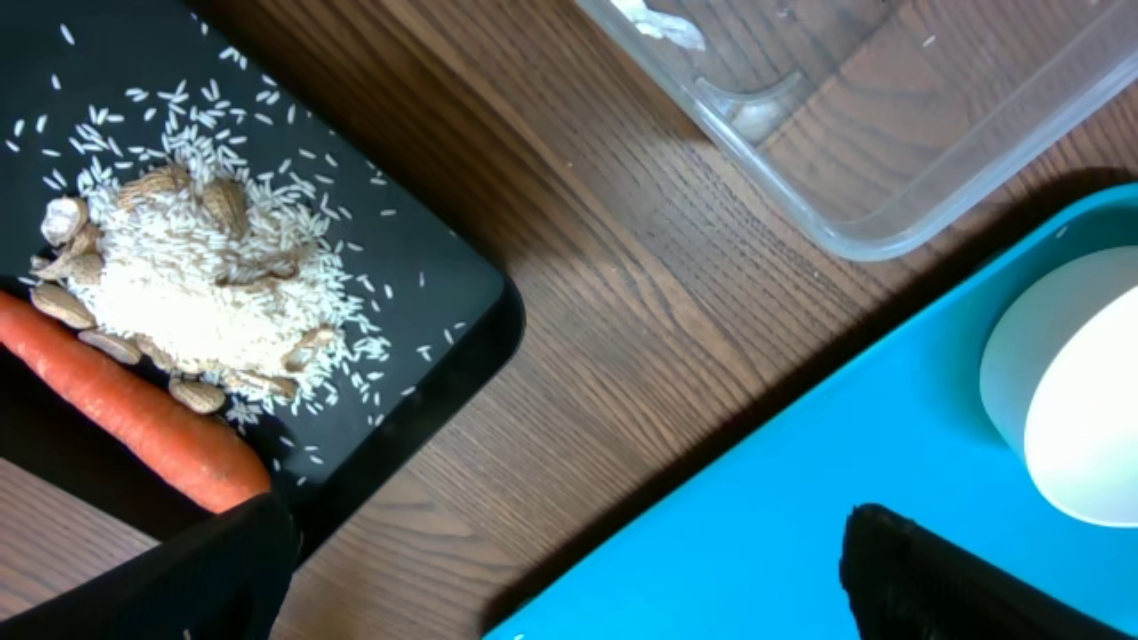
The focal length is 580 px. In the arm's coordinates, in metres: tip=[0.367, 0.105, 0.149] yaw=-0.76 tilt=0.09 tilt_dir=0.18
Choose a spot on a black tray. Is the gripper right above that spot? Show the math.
Black tray: at (429, 267)
Spot straight below the gripper: (551, 259)
Error right in the picture ≈ -0.050 m
Error up in the picture ≈ -0.003 m
Picture right, in the arm's axes = (cos(yaw), sin(yaw)) = (cos(-0.76), sin(-0.76)) = (0.725, -0.689)
Picture up, in the arm's axes = (-sin(yaw), cos(yaw)) = (0.689, 0.725)
Move = error right * picture right + error up * picture up = -0.050 * (0.725, -0.689) + (-0.003) * (0.689, 0.725) = (-0.038, 0.032) m
Goal = tip + move = (0.367, 0.105) + (-0.038, 0.032) = (0.329, 0.137) m
Distance to move = sqrt((-0.038)^2 + 0.032^2) = 0.050 m
Lined up (within 0.02 m)? 0.050 >= 0.02, so no
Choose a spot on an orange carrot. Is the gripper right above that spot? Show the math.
Orange carrot: at (125, 409)
Spot straight below the gripper: (551, 259)
Error right in the picture ≈ -0.175 m
Error up in the picture ≈ -0.059 m
Picture right, in the arm's axes = (cos(yaw), sin(yaw)) = (cos(-0.76), sin(-0.76)) = (0.725, -0.689)
Picture up, in the arm's axes = (-sin(yaw), cos(yaw)) = (0.689, 0.725)
Move = error right * picture right + error up * picture up = -0.175 * (0.725, -0.689) + (-0.059) * (0.689, 0.725) = (-0.168, 0.078) m
Goal = tip + move = (0.367, 0.105) + (-0.168, 0.078) = (0.199, 0.183) m
Distance to move = sqrt((-0.168)^2 + 0.078^2) = 0.185 m
Lined up (within 0.02 m)? 0.185 >= 0.02, so no
